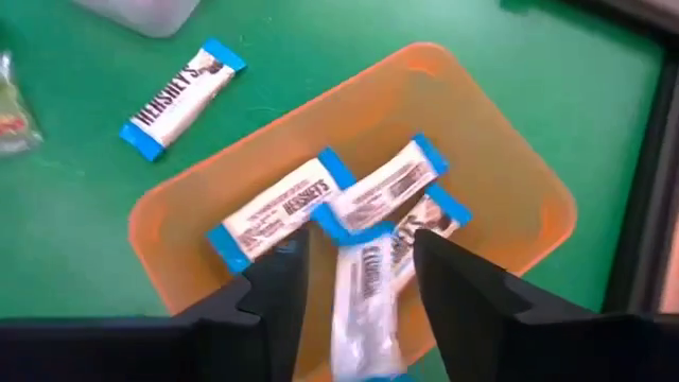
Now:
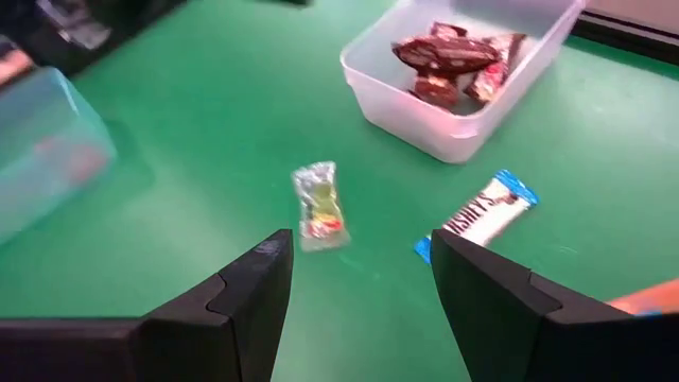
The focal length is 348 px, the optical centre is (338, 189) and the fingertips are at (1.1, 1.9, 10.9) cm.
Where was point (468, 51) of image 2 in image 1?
out of view
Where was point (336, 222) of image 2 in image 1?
[17, 121]
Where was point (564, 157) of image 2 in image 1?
[272, 19]
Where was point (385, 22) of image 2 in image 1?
out of view
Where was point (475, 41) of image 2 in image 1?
out of view
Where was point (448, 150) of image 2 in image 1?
[152, 22]
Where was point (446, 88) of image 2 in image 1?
out of view
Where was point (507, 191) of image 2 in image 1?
[211, 60]
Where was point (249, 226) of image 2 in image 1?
out of view
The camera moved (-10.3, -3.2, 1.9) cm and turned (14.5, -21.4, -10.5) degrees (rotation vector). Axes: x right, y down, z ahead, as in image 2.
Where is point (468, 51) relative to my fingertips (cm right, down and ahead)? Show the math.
Same point in image 1: out of view, so can't triangulate
Estimated depth: about 28.3 cm
Right of the camera: about 10.7 cm
Down from the camera: about -11.4 cm
From the fingertips = (right, down, depth) - fingertips = (10.7, -11.4, 28.3) - (1.1, 1.9, 10.9) = (9.6, -13.3, 17.4) cm
Is that point where the fingertips would close? no
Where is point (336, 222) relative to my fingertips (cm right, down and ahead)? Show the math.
Same point in image 1: (17, 121)
Lens distortion: small
Corrected for the turn = (17, 121) rotated by (-14.5, 21.4, 10.5) degrees = (213, 181)
Parallax in x = 213 - 336 = -123 px
Pixels from centre = 213 - 338 = -125 px
Depth = (focal length * move right - pixels from centre * move ahead) / parallax = (348 * (-10.3) - (-125) * 1.9) / (-123) = (-3584.4 - (-237.5)) / (-123) = -3346.9 / (-123) = 27.2 cm
Right of the camera = (x - centre x) * depth / focal length = (336 - 338) * 27.2 / 348 = -0.2 cm
Down from the camera = (y - centre y) * depth / focal length = (222 - 189) * 27.2 / 348 = 2.6 cm
From the fingertips = (right, down, depth) - fingertips = (-0.2, 2.6, 27.2) - (1.1, 1.9, 10.9) = (-1.3, 0.7, 16.3) cm
Is that point where the fingertips would close? no
